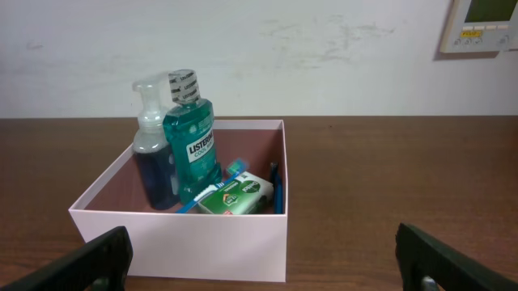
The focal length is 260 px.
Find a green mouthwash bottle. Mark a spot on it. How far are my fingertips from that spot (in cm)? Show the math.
Where the fingertips would meet: pixel (256, 241), depth ≈ 9.5 cm
Green mouthwash bottle: pixel (189, 118), depth ≈ 30.2 cm
Forward = object depth − fingertip depth = 30.2 − 9.5 = 20.7 cm
Right of the fingertips ≈ -7.6 cm
Down from the fingertips ≈ -6.5 cm
Distance = √(forward² + right² + down²) = √(20.7² + (-7.6)² + (-6.5)²) = 23.0 cm
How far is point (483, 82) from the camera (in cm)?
55.8
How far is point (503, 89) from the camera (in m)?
0.56
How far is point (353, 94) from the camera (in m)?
0.59
